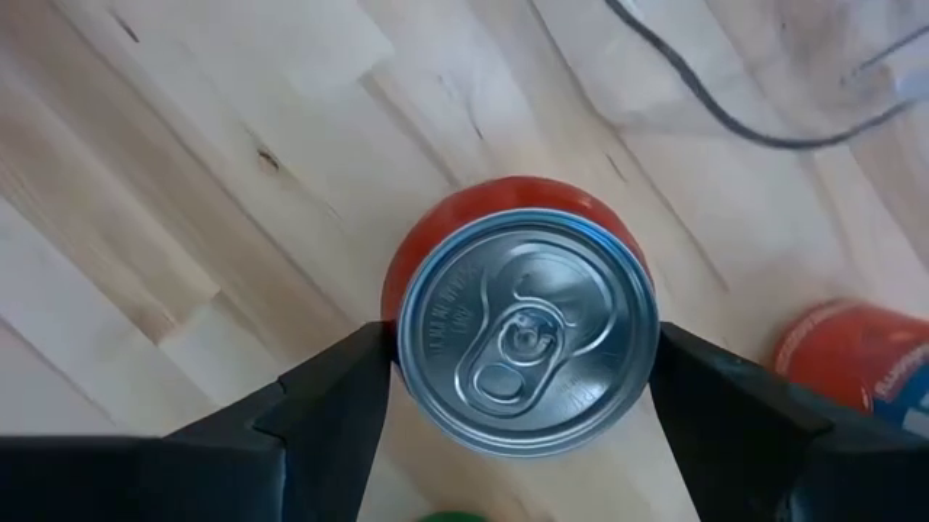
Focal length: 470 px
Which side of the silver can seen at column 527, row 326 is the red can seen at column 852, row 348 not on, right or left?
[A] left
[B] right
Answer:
A
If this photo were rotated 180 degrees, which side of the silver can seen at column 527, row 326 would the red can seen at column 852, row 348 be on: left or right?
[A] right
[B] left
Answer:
B
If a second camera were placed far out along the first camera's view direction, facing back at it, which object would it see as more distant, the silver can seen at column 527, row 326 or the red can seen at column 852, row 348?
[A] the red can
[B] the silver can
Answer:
B
